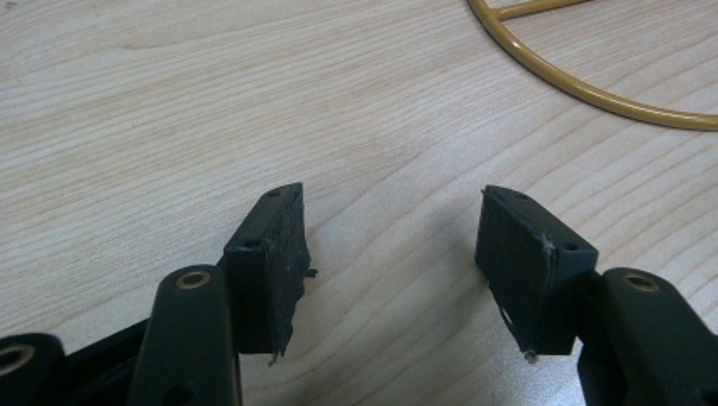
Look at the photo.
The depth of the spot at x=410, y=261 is 11.0 centimetres.
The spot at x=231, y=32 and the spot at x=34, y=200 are 9.3 centimetres apart.
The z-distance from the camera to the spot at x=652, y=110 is 12.9 centimetres.
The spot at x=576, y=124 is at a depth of 13.1 centimetres.
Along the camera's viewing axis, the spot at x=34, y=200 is 12.0 centimetres out.
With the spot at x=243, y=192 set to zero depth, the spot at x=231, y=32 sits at 3.1 centimetres.
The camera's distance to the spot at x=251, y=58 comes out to 14.5 centimetres.
